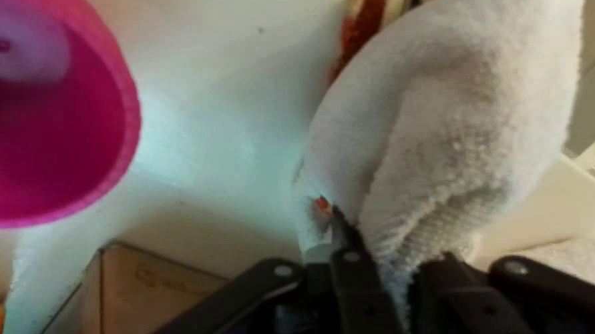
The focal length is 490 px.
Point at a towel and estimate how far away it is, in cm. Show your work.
Pixel: (439, 127)
Edges: (325, 93), (566, 134)
Size in the image = √((566 − 325)² + (134 − 93)²) = 244 px
Actual size ≈ 6.2 cm
Depth = focal length × actual size / size in the image = 490 × 6.2 / 244 = 12.5 cm
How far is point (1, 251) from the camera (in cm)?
15.8
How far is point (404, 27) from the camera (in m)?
0.12
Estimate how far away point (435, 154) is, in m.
0.12
